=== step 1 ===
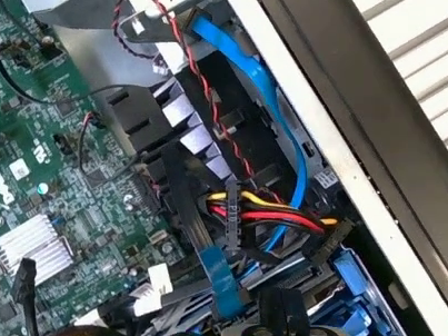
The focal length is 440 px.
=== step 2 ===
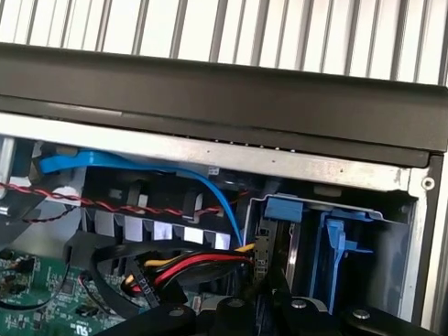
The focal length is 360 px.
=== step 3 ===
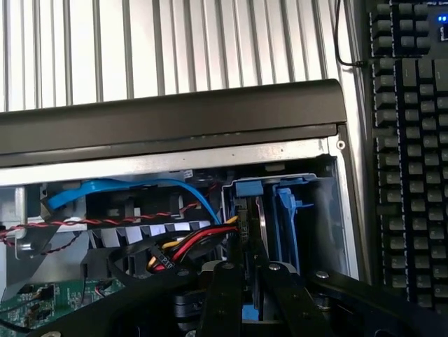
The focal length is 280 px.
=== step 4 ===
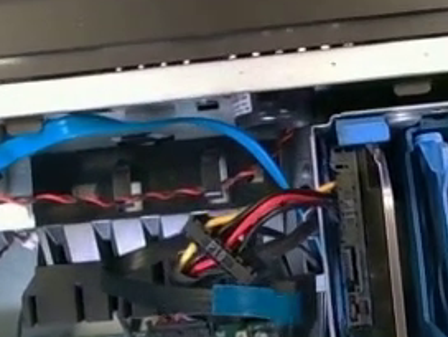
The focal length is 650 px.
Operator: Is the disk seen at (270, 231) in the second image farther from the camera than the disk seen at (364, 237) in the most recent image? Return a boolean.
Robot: False
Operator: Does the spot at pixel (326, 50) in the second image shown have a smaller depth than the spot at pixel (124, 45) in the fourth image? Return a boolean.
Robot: False
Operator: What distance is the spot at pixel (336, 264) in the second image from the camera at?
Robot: 7.0 in.
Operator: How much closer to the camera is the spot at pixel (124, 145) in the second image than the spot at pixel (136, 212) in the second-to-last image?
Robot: 2.2 in.
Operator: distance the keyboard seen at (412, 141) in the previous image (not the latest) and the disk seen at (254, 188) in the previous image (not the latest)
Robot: 8.9 in.
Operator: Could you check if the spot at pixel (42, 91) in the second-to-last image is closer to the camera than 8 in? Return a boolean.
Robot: False
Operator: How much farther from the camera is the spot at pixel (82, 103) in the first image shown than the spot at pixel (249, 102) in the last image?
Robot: 4.5 in.
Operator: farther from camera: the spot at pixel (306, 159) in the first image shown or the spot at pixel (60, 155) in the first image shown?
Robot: The spot at pixel (60, 155) in the first image shown.
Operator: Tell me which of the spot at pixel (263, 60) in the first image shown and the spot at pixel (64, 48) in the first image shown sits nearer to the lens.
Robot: The spot at pixel (263, 60) in the first image shown.
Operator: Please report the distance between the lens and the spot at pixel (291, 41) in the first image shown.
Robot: 7.1 in.
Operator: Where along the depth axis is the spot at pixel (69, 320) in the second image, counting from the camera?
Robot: 12.7 in.
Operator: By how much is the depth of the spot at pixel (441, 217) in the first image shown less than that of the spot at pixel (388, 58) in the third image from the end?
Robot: 5.9 in.
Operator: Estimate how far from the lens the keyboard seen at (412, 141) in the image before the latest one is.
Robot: 11.5 in.
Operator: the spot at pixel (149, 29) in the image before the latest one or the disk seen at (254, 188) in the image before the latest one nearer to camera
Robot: The disk seen at (254, 188) in the image before the latest one.
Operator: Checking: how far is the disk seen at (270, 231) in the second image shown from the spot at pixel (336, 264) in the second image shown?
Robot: 1.6 in.
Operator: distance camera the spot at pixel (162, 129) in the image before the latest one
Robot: 6.3 in.
